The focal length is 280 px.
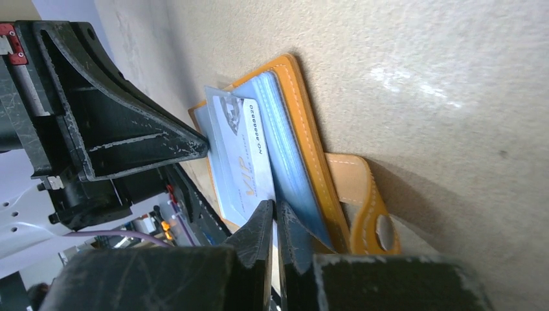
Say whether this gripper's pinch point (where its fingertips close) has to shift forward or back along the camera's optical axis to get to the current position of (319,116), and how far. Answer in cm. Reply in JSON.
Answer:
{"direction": "back", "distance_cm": 3.7}

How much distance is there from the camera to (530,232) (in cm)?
6.6

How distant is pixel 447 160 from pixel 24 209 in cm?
45.0

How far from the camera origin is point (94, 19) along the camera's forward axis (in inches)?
20.25

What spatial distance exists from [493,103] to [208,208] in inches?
12.30

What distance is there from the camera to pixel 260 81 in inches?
4.79

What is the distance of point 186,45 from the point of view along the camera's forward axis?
201 mm

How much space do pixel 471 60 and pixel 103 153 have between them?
218 mm

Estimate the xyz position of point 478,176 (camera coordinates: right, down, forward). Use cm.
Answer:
(5.0, 0.4, 7.1)

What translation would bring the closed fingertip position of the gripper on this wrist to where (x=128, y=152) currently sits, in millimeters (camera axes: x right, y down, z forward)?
(-109, -31, 57)

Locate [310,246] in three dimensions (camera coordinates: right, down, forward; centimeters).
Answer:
(0.9, 2.6, 8.4)

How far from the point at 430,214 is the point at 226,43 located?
128mm

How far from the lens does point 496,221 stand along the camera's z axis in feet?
0.233

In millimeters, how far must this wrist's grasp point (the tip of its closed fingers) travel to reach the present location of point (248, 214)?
49

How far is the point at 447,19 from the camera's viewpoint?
0.063 metres

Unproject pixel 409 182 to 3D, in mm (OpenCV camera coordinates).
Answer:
(41, 7, 88)

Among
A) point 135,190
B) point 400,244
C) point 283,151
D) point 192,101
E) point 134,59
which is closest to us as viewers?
point 400,244

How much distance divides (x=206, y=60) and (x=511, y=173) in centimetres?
17.0

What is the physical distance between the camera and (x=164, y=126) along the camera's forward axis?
7.99 inches

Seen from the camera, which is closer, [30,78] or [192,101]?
[30,78]

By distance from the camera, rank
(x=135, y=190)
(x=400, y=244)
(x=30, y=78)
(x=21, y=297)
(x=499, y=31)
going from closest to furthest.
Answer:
(x=499, y=31)
(x=400, y=244)
(x=30, y=78)
(x=135, y=190)
(x=21, y=297)

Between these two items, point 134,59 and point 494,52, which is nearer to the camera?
point 494,52

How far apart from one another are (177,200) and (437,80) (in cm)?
43.0

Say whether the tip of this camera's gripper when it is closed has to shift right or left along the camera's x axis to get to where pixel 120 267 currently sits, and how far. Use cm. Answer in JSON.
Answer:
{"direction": "left", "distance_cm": 1.6}

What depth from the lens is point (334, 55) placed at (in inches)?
3.70

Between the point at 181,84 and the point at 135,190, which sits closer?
the point at 181,84

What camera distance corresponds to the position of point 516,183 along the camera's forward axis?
0.064m
